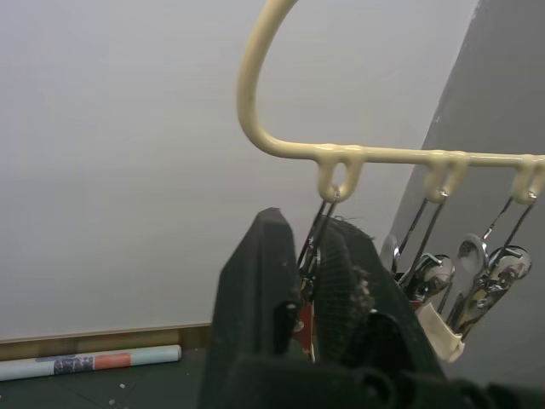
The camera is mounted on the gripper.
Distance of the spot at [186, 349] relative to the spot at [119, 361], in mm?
189 millimeters
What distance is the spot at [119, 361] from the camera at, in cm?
92.6 centimeters
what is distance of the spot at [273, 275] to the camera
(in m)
0.070 meters
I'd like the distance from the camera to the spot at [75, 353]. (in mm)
902 millimeters
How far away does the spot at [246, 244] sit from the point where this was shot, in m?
0.084 meters
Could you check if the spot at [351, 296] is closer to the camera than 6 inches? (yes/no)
yes
